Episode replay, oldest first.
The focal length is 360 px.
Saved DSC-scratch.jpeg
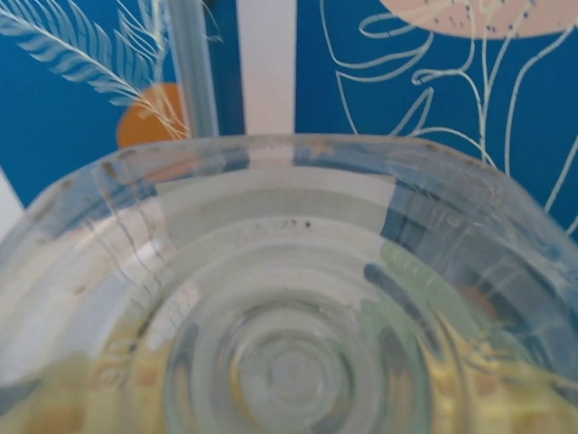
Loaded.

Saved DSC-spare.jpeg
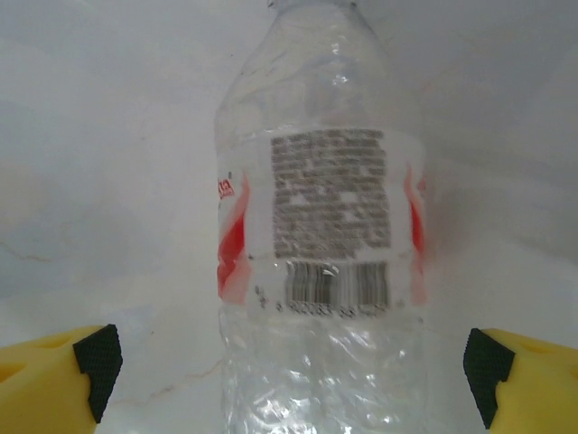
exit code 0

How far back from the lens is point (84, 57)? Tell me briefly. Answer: The image puts point (84, 57) at a depth of 22.0 centimeters.
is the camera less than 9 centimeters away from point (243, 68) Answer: nope
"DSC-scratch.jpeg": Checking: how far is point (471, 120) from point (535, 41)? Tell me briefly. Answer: From point (471, 120) to point (535, 41) it is 4.7 centimeters.
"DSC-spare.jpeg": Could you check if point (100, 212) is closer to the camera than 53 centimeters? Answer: yep
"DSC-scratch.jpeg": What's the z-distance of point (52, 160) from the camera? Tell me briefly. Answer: Point (52, 160) sits 48.3 centimeters from the camera.
